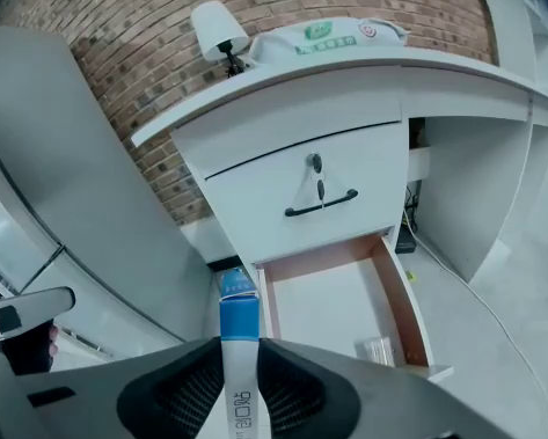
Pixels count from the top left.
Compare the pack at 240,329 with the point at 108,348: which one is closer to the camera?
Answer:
the pack at 240,329
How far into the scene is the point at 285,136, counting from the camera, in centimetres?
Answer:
24.2 cm
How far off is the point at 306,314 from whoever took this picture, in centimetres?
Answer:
39.2 cm
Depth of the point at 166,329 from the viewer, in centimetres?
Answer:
47.6 cm
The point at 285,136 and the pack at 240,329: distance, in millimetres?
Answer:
239 mm
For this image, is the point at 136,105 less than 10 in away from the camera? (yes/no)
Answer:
no
